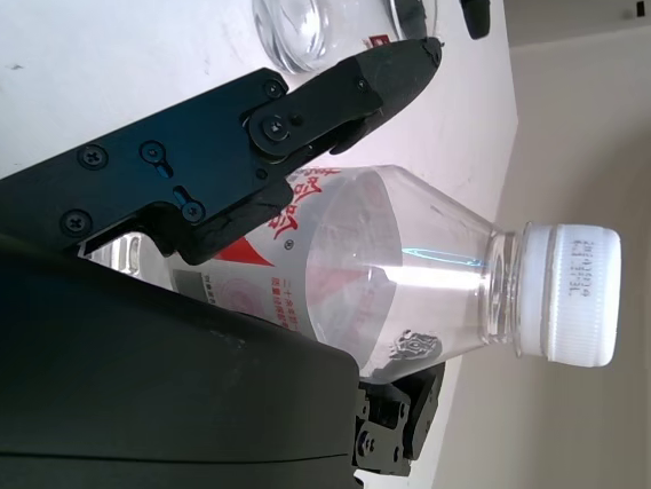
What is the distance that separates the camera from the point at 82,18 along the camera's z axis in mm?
168

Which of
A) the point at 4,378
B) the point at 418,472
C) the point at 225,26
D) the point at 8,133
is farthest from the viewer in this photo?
the point at 418,472

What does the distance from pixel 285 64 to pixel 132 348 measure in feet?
0.820

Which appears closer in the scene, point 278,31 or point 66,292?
point 66,292

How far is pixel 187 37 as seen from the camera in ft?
0.693

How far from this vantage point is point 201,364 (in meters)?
0.064

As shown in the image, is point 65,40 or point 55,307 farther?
point 65,40

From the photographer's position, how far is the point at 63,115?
0.166 meters

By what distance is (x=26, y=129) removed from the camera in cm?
15.6

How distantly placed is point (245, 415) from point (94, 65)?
0.162m

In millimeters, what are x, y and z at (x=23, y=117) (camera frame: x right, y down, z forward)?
(-104, -44, 154)

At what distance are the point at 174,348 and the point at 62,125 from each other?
0.470ft

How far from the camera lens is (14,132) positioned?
0.152m

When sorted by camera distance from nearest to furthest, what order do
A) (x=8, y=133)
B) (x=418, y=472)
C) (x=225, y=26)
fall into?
(x=8, y=133) < (x=225, y=26) < (x=418, y=472)

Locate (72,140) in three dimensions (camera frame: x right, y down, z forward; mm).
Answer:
(-96, -40, 170)

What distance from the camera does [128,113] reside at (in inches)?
7.47

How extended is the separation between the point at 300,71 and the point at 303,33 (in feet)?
0.075

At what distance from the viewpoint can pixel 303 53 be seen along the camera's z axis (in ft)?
0.921

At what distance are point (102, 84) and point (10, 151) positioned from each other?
45mm

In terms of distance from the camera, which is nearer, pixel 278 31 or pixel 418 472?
pixel 278 31

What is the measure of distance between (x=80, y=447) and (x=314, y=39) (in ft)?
0.938

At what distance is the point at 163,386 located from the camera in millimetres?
59

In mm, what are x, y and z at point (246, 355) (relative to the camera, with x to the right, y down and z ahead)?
(-12, 17, 70)
